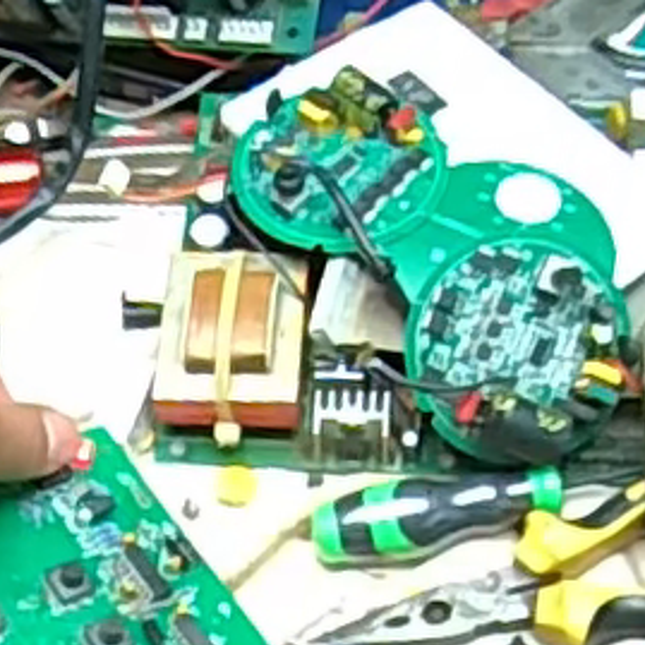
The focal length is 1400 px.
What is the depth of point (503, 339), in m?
0.427
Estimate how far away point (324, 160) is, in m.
0.457
